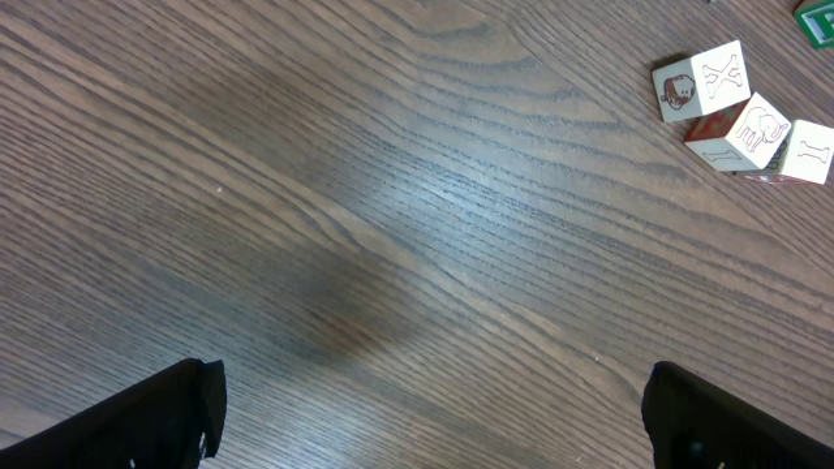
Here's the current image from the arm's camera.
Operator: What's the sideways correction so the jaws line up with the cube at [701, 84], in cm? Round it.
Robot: right by 15 centimeters
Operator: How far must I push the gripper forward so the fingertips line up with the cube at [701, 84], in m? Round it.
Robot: roughly 0.16 meters
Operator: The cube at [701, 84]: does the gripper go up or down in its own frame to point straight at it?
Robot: up
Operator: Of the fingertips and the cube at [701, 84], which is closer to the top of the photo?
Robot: the cube at [701, 84]
